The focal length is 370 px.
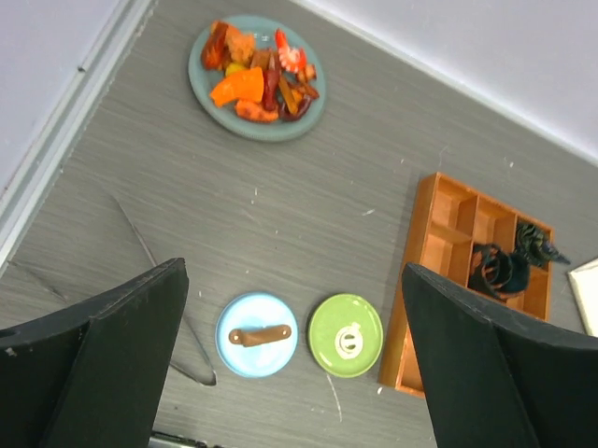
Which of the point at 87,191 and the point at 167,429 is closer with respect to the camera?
the point at 167,429

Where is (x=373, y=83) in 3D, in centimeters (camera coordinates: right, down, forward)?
(13.4, -25.9, 66.5)

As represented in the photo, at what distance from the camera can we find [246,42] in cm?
51.1

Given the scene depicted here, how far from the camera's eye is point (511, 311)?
0.09 m

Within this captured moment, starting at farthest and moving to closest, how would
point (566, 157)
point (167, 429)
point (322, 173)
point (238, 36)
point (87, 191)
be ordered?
point (566, 157)
point (322, 173)
point (238, 36)
point (87, 191)
point (167, 429)

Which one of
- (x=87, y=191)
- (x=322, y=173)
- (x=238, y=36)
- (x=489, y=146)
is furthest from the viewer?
(x=489, y=146)

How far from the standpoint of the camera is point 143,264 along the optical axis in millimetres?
470

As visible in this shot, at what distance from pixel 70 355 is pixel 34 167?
0.49 metres

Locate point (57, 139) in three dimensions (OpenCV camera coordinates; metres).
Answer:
(-0.315, -0.112, 0.472)

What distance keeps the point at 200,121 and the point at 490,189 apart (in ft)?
1.77

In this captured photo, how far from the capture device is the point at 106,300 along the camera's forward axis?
0.321 ft

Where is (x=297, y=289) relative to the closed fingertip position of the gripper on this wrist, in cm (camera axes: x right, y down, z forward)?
(-0.1, 7.5, 38.0)

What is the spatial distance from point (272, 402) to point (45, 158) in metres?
0.43

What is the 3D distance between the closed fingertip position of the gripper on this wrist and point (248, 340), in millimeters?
332

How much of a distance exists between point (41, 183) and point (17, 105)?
9.4 centimetres

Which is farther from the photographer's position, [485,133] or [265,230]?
[485,133]

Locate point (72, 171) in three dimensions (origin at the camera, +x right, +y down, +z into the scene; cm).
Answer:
(-29.3, -7.0, 46.8)

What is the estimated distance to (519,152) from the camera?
0.75 m

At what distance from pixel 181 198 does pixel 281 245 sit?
0.15 metres

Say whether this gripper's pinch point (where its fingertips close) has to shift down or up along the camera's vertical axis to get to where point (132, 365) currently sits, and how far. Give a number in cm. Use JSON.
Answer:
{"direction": "down", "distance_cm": 2.1}

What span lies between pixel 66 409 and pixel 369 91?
2.199ft

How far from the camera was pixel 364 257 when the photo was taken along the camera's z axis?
1.892 feet

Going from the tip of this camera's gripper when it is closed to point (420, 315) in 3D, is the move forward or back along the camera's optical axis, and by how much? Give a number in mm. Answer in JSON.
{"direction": "back", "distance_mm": 23}

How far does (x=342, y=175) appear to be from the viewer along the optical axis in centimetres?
59.8

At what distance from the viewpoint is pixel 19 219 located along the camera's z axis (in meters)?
0.44

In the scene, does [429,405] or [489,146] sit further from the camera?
[489,146]

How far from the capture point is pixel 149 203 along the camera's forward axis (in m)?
0.49
